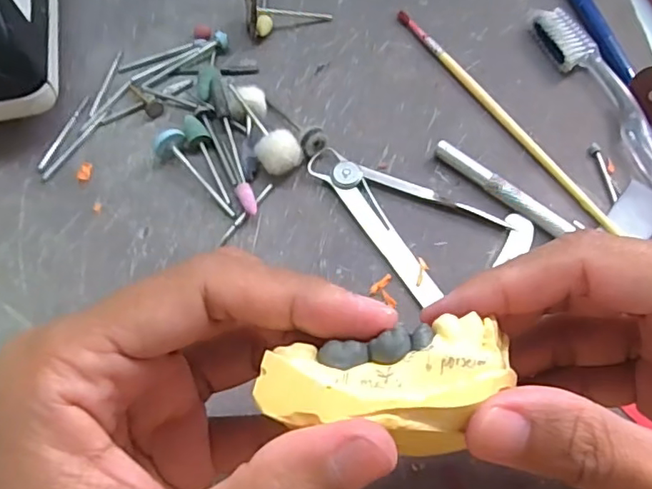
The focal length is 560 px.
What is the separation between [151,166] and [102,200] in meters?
0.03

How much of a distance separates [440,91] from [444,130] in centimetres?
2.3

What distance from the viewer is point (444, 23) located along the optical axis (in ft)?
0.95

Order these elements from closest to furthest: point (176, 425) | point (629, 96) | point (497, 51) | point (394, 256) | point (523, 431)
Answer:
point (523, 431), point (176, 425), point (394, 256), point (629, 96), point (497, 51)

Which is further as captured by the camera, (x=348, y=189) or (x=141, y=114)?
(x=141, y=114)

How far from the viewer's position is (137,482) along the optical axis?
13.1 cm

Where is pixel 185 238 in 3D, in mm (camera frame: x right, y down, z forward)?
(-56, -3, 242)

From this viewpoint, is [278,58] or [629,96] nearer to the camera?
[629,96]

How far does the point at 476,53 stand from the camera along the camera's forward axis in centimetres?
27.9

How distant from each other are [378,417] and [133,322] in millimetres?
59

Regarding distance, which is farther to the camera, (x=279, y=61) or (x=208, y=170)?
(x=279, y=61)

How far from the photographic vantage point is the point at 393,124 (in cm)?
26.3

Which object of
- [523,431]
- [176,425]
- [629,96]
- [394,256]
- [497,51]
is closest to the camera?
[523,431]

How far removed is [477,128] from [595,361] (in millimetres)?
130

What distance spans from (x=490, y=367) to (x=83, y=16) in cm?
27.6

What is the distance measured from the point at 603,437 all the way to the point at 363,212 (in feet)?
0.46

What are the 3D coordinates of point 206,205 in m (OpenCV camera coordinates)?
(-0.049, -0.017, 0.249)

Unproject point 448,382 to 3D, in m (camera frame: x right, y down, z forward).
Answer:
(0.028, 0.032, 0.126)

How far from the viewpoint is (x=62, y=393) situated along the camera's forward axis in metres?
0.13

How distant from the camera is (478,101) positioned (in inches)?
10.33

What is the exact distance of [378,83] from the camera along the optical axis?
0.28 meters

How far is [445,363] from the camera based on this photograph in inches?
5.04

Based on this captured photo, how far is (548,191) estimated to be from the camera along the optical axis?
0.24m
